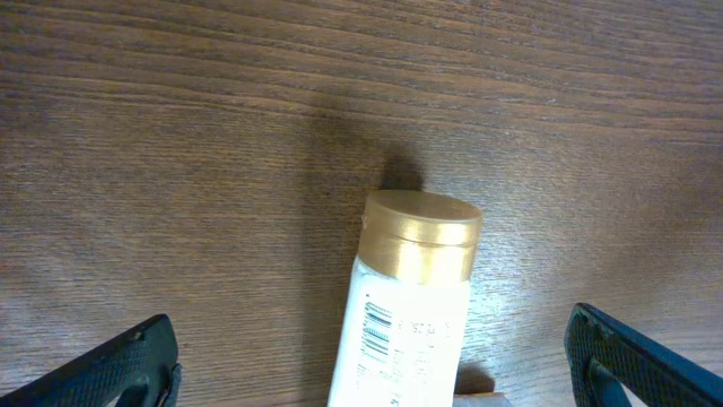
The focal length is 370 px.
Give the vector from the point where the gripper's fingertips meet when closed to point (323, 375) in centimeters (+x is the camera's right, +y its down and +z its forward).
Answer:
(-2.0, 5.7, 9.8)

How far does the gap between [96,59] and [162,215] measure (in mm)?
63

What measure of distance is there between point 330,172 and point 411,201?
1.54 inches

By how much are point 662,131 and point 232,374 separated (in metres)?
0.26

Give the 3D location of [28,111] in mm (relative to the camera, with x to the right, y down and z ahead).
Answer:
(-123, -34, 133)

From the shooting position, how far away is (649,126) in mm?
198

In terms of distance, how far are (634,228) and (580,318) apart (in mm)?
177

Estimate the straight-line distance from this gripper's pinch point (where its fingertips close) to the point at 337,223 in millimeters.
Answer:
82

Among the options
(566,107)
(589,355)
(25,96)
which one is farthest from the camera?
(566,107)

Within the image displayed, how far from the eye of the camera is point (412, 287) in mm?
137

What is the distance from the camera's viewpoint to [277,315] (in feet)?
0.58

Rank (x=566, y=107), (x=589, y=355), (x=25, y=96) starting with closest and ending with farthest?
(x=589, y=355) < (x=25, y=96) < (x=566, y=107)

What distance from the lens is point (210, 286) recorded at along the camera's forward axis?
0.17 m

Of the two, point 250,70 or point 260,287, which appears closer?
point 250,70

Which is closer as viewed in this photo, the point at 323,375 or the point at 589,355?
the point at 589,355

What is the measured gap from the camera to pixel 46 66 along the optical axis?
0.13 metres

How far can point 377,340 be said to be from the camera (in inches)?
5.76

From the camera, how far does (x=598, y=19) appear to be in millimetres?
174

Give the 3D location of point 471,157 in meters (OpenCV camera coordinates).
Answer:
(0.053, -0.023, 0.179)

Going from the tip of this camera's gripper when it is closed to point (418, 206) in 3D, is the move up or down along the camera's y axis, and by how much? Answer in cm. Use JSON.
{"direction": "up", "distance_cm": 3.3}

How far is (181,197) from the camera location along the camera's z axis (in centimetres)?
15.3

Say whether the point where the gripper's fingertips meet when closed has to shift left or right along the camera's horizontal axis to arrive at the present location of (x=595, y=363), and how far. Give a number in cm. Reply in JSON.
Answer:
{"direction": "right", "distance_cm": 4.8}

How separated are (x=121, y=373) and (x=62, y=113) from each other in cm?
11.2

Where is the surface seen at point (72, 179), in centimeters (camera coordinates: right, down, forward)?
(-11.4, -1.0, 14.2)

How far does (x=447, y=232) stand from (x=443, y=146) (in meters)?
0.06

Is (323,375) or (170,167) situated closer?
(170,167)

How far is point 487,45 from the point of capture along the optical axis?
16.6cm
